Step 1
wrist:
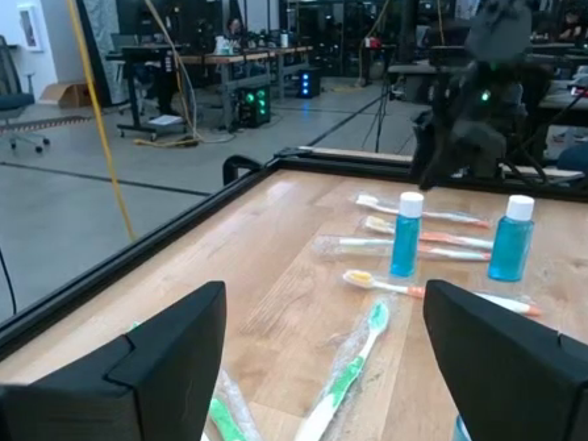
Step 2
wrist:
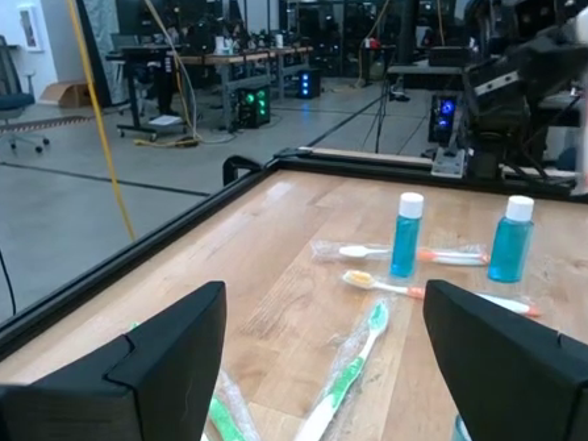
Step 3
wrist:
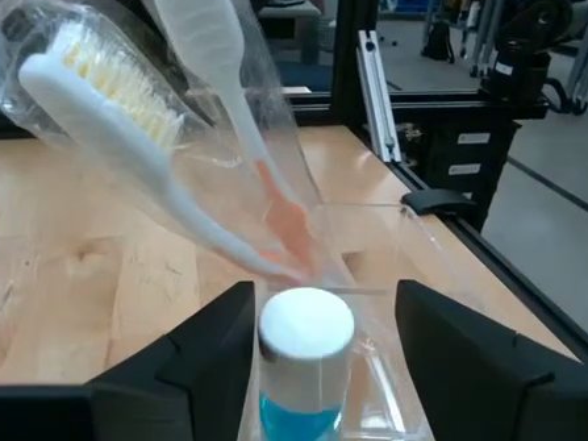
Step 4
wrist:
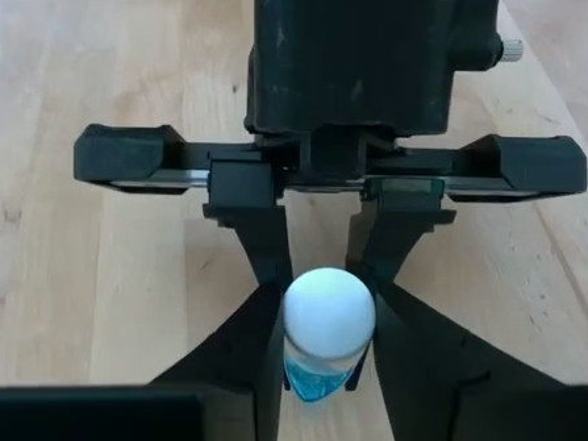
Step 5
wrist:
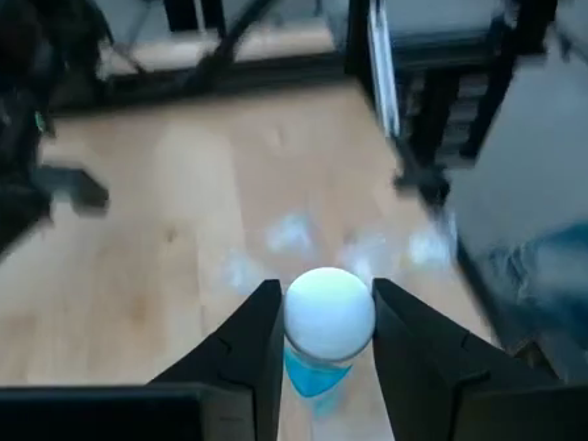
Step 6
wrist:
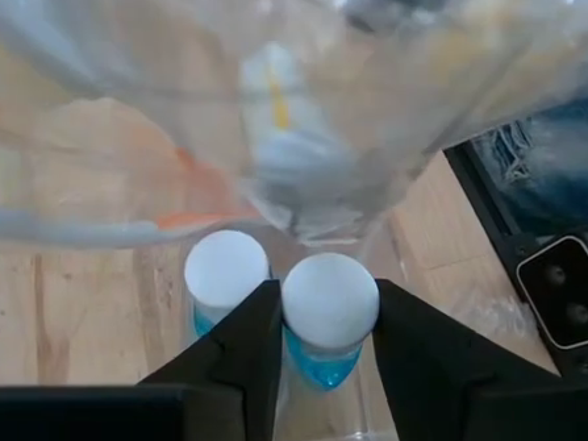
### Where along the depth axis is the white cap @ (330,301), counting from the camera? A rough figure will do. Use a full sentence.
In camera coordinates, the white cap @ (330,301) has a depth of 0.1 m.

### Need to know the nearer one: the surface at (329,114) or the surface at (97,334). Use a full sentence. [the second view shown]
Depth-wise, of the surface at (329,114) and the surface at (97,334), the nearer is the surface at (97,334).

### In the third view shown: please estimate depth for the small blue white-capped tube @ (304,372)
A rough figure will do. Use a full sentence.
The distance from the camera to the small blue white-capped tube @ (304,372) comes out to 0.1 m.

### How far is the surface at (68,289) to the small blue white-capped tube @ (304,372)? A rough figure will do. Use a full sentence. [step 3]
Measured point to point, the surface at (68,289) and the small blue white-capped tube @ (304,372) are 0.2 m apart.

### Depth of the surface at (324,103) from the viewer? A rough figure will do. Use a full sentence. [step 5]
The range from the camera to the surface at (324,103) is 0.6 m.

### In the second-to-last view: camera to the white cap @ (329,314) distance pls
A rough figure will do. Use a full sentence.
The z-distance from the camera to the white cap @ (329,314) is 0.1 m.

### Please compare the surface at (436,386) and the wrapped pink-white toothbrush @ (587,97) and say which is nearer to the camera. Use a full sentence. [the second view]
Between the surface at (436,386) and the wrapped pink-white toothbrush @ (587,97), the one that comes first in depth is the surface at (436,386).

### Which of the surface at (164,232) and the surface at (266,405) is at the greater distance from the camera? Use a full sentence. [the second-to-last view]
Between the surface at (164,232) and the surface at (266,405), the more distant from the lens is the surface at (164,232).

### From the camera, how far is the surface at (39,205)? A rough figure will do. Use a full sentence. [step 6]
The surface at (39,205) sits 0.2 m from the camera.

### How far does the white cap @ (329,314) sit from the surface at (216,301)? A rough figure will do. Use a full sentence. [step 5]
The vector from the surface at (216,301) to the white cap @ (329,314) has a length of 0.3 m.

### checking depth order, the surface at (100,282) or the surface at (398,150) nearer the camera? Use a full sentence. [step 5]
Measured from the camera, the closer of the surface at (100,282) and the surface at (398,150) is the surface at (100,282).

